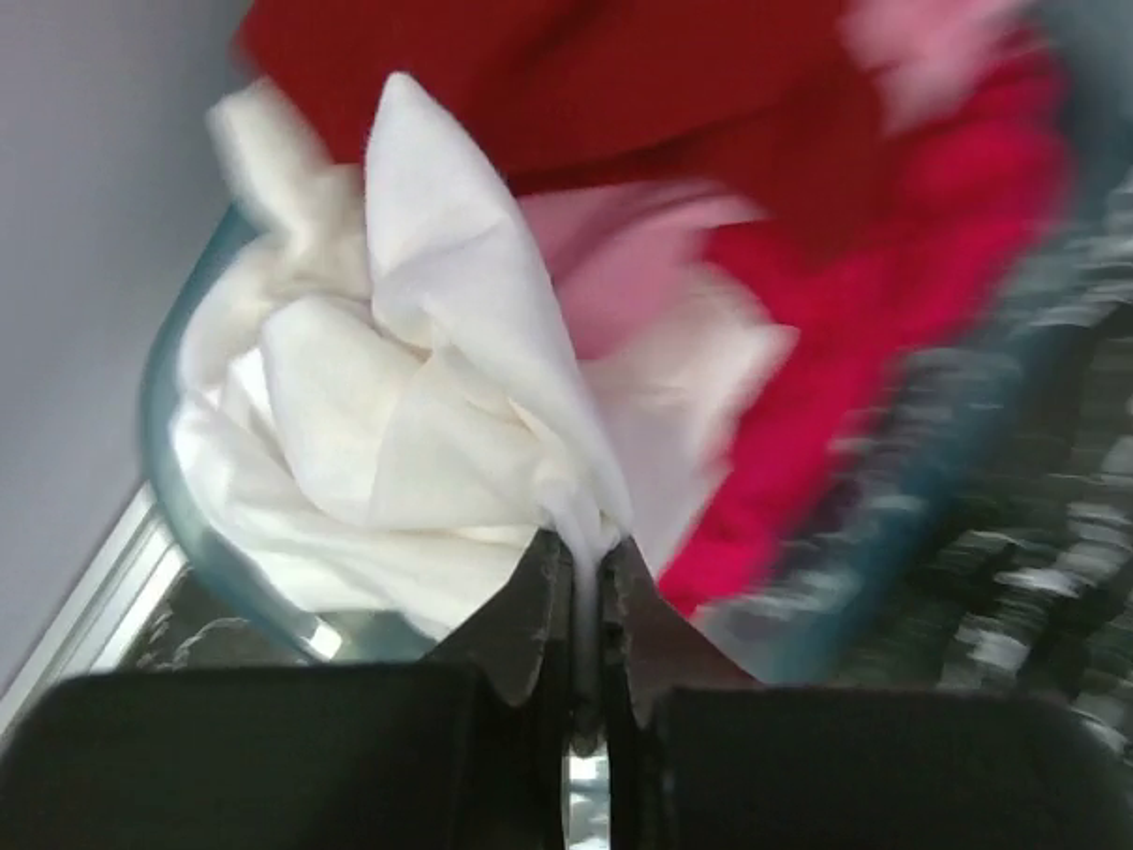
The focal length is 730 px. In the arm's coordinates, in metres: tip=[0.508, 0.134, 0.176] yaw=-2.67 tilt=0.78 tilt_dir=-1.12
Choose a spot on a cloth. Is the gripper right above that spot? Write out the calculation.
Cloth: pixel (980, 178)
Going straight down, the gripper lands at: (590, 465)
Error right in the picture: about 0.137 m
Error up in the picture: about 0.108 m
Picture right, in the arm's axes = (cos(yaw), sin(yaw)) = (cos(-2.67), sin(-2.67)) = (-0.891, -0.454)
Picture up, in the arm's axes = (-sin(yaw), cos(yaw)) = (0.454, -0.891)
Move = error right * picture right + error up * picture up = 0.137 * (-0.891, -0.454) + 0.108 * (0.454, -0.891) = (-0.073, -0.158) m
New position = tip + move = (0.508, 0.134) + (-0.073, -0.158) = (0.435, -0.024) m
Length of the move = sqrt((-0.073)^2 + (-0.158)^2) = 0.174 m
Lined up (within 0.02 m)? 0.174 >= 0.02, so no
